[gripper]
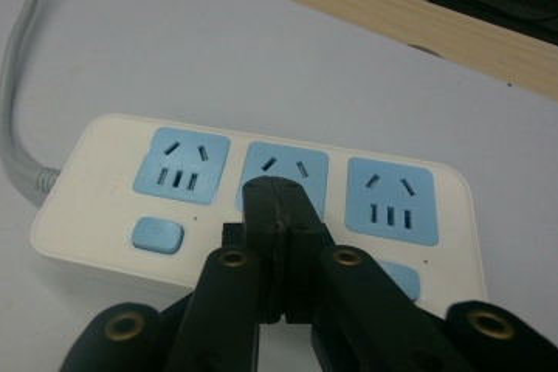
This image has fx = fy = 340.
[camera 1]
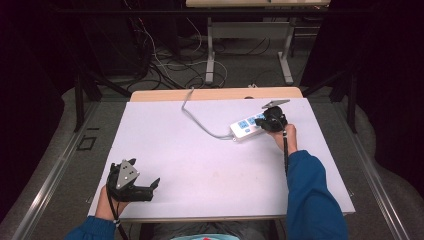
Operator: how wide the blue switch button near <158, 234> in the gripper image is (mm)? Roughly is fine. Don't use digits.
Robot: twelve millimetres
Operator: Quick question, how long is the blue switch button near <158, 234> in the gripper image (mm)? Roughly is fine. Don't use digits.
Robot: eighteen millimetres
